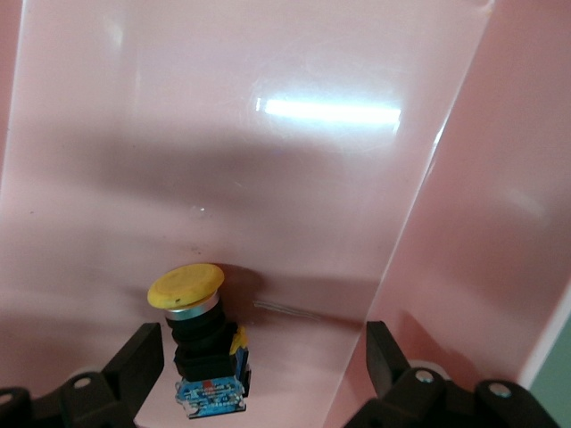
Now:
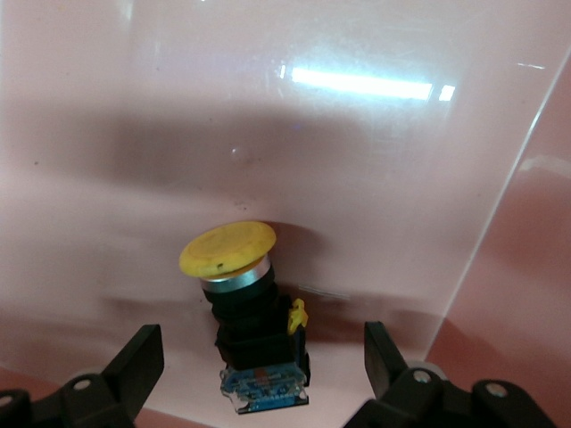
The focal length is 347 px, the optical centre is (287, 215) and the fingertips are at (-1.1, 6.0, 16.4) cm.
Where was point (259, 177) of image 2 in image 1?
[212, 229]
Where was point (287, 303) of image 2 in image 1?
[233, 329]
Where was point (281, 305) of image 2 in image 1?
[227, 330]
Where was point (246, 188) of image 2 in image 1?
[201, 237]
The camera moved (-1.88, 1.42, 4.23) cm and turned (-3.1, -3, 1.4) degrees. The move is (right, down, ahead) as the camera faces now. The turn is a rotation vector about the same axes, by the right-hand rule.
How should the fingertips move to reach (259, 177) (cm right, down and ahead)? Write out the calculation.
In image 1: (212, 229)
Lens distortion: small
Corrected for the turn = (212, 229) rotated by (3.1, 3, -1.4) degrees = (231, 212)
Shift in y = 212 - 177 = 35 px
Pixels from centre = 212 - 215 = -3 px
Depth = (focal length * move down - pixels from centre * move ahead) / shift = (347 * 1.42 - (-3) * 4.23) / 35 = (492.74 - (-12.69)) / 35 = 505.43 / 35 = 14.4 cm
Right of the camera = (x - centre x) * depth / focal length = (259 - 287) * 14.4 / 347 = -1.2 cm
Down from the camera = (y - centre y) * depth / focal length = (177 - 215) * 14.4 / 347 = -1.6 cm
From the fingertips = (right, down, depth) - fingertips = (-1.2, -1.6, 14.4) - (-1.1, 6.0, 16.4) = (-0.1, -7.6, -2.0) cm
Between the fingers? no
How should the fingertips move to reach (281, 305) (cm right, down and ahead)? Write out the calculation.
In image 1: (227, 330)
Lens distortion: small
Corrected for the turn = (227, 330) rotated by (3.1, 3, -1.4) degrees = (249, 310)
Shift in x = 249 - 281 = -32 px
Pixels from centre = 249 - 287 = -38 px
Depth = (focal length * move right - pixels from centre * move ahead) / shift = (347 * (-1.88) - (-38) * 4.23) / (-32) = (-652.36 - (-160.74)) / (-32) = -491.62 / (-32) = 15.4 cm
Right of the camera = (x - centre x) * depth / focal length = (281 - 287) * 15.4 / 347 = -0.3 cm
Down from the camera = (y - centre y) * depth / focal length = (305 - 215) * 15.4 / 347 = 4.0 cm
From the fingertips = (right, down, depth) - fingertips = (-0.3, 4.0, 15.4) - (-1.1, 6.0, 16.4) = (0.8, -2.0, -1.0) cm
Between the fingers? no
